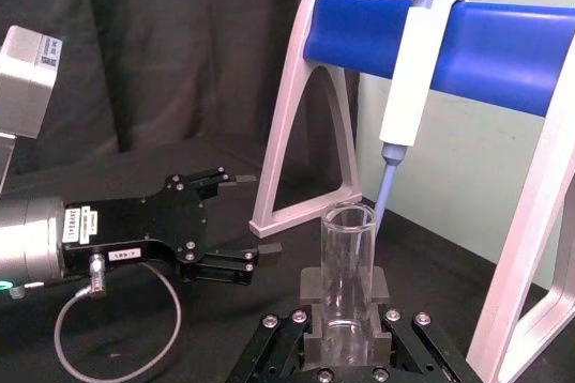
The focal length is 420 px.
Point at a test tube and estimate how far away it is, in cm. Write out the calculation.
Position in the image: (347, 256)
Edge pixels: (321, 284), (371, 284)
Apparent size = 371 - 321 = 50 px
True size ~ 1.6 cm
Distance = focal length * true size / apparent size = 420 * 1.6 / 50 = 13.4 cm
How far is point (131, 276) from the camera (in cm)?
42.5
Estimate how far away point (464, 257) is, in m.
0.48
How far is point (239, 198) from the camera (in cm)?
57.7
